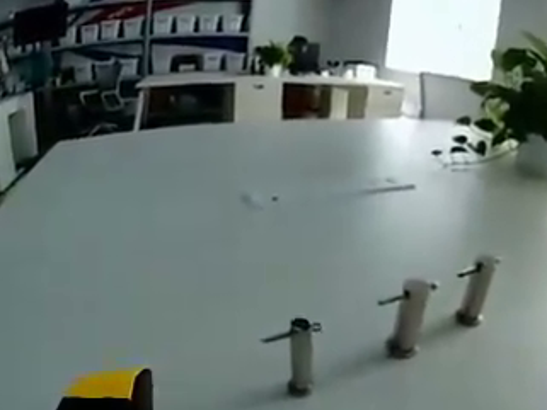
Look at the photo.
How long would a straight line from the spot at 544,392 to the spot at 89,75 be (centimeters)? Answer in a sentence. The straight-line distance between the spot at 544,392 and the spot at 89,75 is 563.3 cm.
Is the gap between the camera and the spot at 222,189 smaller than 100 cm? Yes.
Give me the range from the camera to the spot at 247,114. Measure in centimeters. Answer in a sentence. The spot at 247,114 has a depth from the camera of 292.5 cm.
